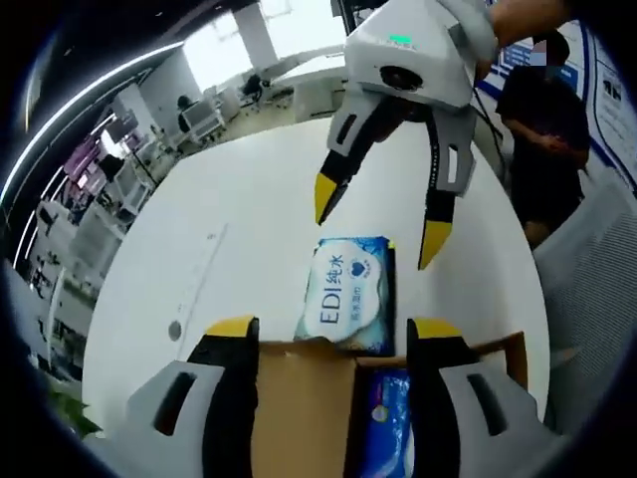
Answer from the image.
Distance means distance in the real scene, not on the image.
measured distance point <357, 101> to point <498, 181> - 37.2 cm
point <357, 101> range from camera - 13.4 cm
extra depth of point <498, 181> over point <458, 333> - 23.7 cm
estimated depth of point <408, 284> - 25.5 cm
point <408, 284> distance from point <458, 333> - 18.3 cm
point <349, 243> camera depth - 23.5 cm
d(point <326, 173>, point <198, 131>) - 306.4 cm
